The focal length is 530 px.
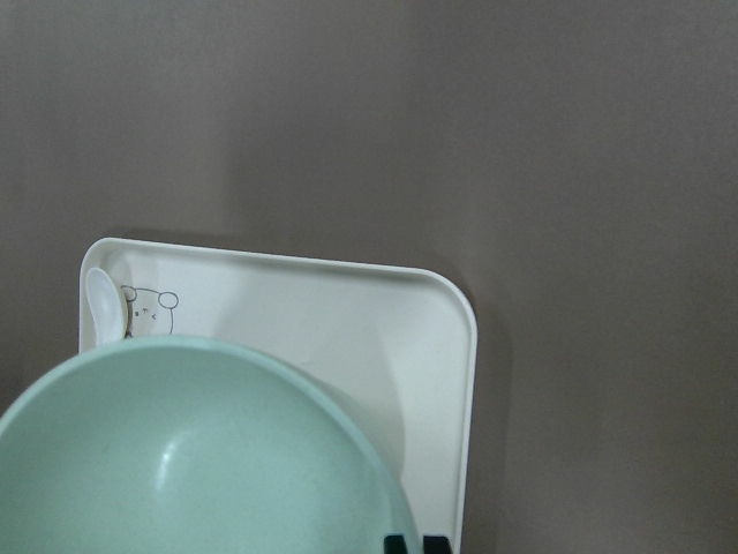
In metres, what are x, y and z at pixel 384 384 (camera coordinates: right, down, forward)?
(0.008, 0.064, 0.312)

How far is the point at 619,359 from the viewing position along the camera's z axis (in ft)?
0.848

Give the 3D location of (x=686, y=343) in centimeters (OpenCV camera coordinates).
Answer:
(14.6, 3.1, 24.6)

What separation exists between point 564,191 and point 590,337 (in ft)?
0.242

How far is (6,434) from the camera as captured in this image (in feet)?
0.655

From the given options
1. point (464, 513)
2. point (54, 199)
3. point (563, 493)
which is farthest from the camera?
point (54, 199)

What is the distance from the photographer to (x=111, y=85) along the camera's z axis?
1.302 ft

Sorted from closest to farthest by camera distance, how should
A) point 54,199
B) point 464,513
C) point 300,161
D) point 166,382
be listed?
point 166,382 → point 464,513 → point 300,161 → point 54,199

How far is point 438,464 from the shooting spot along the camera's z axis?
11.82 inches

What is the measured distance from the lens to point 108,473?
0.692ft

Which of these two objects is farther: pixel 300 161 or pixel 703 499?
pixel 300 161

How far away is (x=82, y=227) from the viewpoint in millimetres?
420

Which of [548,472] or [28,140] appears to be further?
[28,140]

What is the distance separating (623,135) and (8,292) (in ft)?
1.621

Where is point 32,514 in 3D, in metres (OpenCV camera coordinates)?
(-0.128, 0.090, 0.200)

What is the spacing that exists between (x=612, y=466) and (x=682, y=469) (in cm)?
3.0

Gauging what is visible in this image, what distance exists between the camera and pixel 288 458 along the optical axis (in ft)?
0.685

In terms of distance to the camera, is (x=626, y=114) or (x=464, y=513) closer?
(x=626, y=114)

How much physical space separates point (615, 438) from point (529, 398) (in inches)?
1.71

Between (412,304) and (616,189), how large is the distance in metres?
0.120

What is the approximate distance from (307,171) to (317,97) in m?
0.044

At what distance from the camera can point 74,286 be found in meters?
0.428

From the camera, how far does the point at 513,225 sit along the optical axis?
0.276 metres
